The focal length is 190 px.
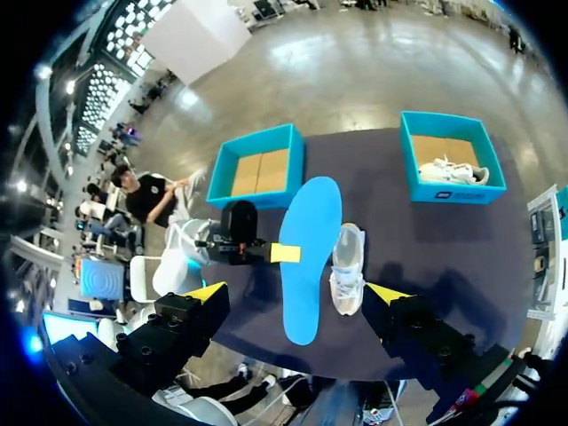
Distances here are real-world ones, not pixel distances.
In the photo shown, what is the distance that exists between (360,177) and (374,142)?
0.17m

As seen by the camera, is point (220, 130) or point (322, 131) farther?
point (220, 130)

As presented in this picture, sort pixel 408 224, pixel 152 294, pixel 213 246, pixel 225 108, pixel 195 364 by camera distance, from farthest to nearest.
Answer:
pixel 225 108 > pixel 152 294 > pixel 195 364 > pixel 408 224 > pixel 213 246

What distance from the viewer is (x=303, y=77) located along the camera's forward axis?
2.14 m

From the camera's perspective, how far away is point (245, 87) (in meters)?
2.63

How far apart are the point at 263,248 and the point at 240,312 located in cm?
57.4

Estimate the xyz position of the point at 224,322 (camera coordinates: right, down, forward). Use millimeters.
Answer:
(-317, 461, 691)

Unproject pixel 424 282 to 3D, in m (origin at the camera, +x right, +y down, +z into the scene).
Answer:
(0.415, 0.209, 0.476)

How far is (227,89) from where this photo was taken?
287.7 centimetres

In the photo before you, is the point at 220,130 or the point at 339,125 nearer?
the point at 339,125

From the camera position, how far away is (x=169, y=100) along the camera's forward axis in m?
4.58

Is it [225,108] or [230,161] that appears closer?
[230,161]

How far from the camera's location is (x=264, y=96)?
2.31 metres

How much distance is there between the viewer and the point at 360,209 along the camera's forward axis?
623 mm

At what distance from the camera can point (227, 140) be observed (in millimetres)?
2284

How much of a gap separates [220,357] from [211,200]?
174.8 cm

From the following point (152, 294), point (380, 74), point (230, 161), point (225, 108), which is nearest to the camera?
point (230, 161)

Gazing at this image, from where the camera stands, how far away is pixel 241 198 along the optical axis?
0.66 m

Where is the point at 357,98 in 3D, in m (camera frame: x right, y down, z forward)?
(0.685, -1.359, 1.717)

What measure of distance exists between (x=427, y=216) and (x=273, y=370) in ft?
5.43

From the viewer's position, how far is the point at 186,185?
149.4cm

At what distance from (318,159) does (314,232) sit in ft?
1.81

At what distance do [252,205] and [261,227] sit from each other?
43.0cm
